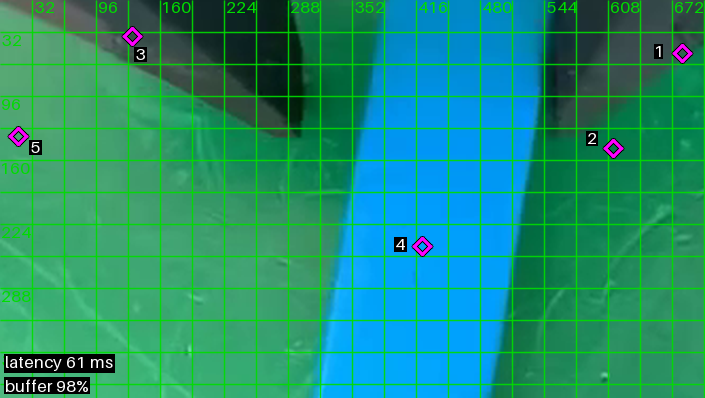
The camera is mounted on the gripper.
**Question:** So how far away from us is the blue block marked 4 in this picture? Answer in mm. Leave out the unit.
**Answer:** 96

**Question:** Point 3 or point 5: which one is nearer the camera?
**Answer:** point 3

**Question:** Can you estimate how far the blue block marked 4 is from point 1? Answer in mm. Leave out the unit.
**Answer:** 43

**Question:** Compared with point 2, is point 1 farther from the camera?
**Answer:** No

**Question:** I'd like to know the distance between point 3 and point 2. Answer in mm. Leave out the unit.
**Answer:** 73

